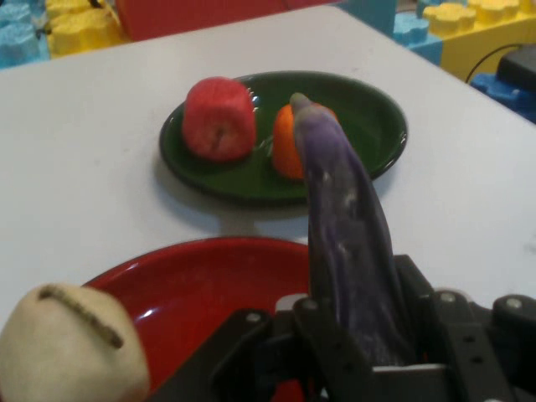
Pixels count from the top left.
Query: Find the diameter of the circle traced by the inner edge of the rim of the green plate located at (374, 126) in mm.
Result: 203
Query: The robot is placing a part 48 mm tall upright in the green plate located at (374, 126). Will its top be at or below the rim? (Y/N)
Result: N.
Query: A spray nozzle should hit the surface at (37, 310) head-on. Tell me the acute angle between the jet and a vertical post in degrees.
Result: 28
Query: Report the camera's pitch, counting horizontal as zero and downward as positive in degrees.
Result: 39
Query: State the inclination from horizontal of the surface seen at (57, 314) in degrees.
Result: 38
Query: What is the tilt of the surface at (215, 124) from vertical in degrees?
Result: 3
